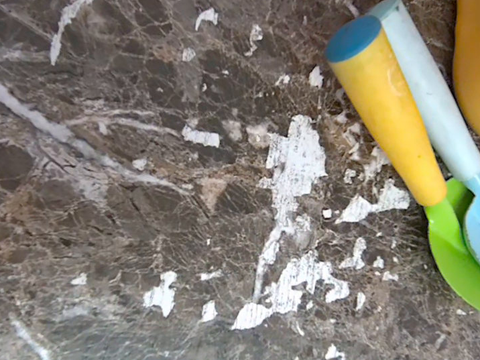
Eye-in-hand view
Would you mind estimating how wide the yellow handle @ [370, 75] is? -> 2.3cm.
Estimate the distance between the camera and the yellow handle @ [370, 75]. -> 18.8cm.
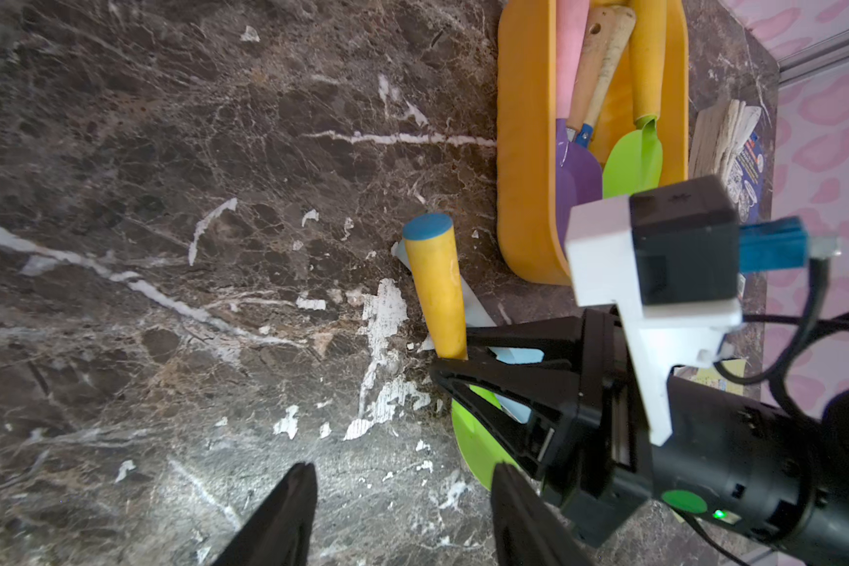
Estimate the distance between the camera and the yellow handle @ [428, 232]. -> 17.7cm.
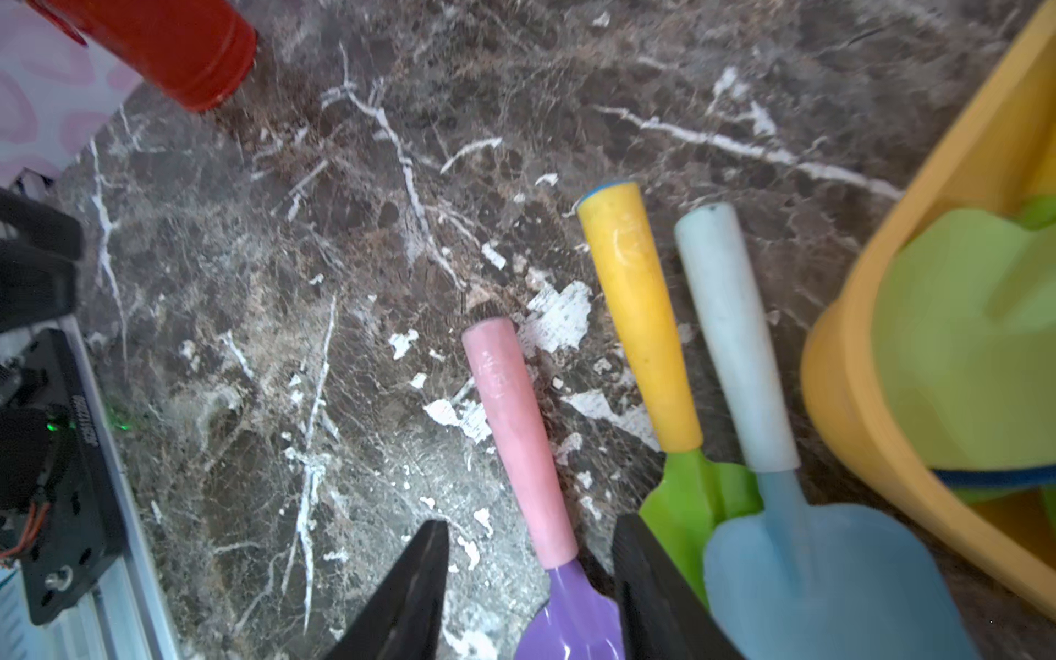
Estimate the distance between the camera and the shovel @ [823, 581]. -> 13.0cm.
